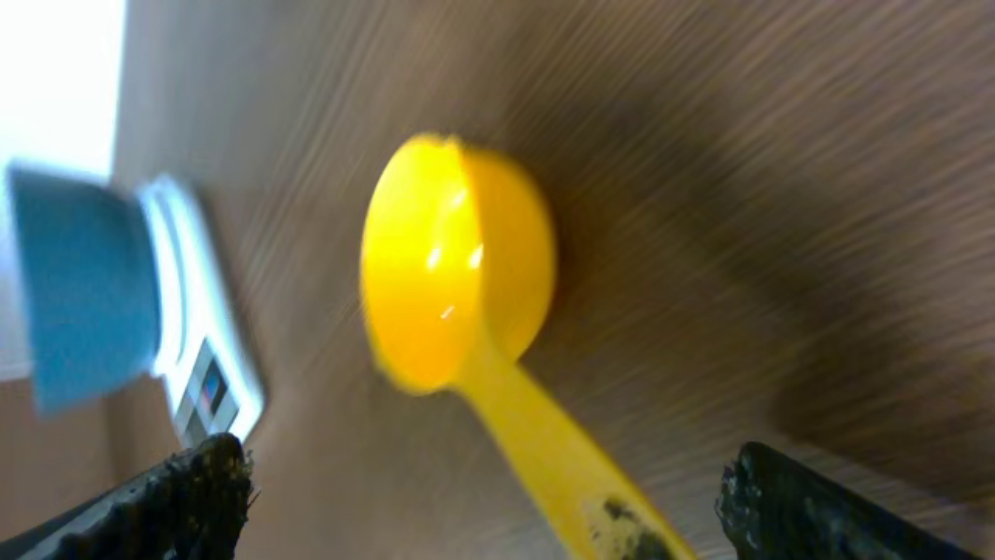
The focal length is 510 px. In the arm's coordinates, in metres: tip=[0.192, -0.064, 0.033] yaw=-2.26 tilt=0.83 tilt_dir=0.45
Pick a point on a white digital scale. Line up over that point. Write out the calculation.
White digital scale: at (205, 367)
Going straight down, the gripper lands at: (625, 402)
Offset right in the image ≈ -0.296 m
Offset up in the image ≈ -0.051 m, ignoring height (the point only appears above the landing spot because of the viewpoint)
Image right, in the arm's axes = (cos(yaw), sin(yaw)) = (cos(-2.26), sin(-2.26)) = (-0.636, -0.772)
Image up, in the arm's axes = (-sin(yaw), cos(yaw)) = (0.772, -0.636)
Move = offset right × image right + offset up × image up = -0.296 × (-0.636, -0.772) + (-0.051) × (0.772, -0.636) = (0.149, 0.261) m
Goal = tip + move = (0.192, -0.064) + (0.149, 0.261) = (0.341, 0.197) m
Distance to move = √(0.149² + 0.261²) = 0.301 m
Lined up already (within 0.02 m)? 0.301 ≥ 0.02, so no
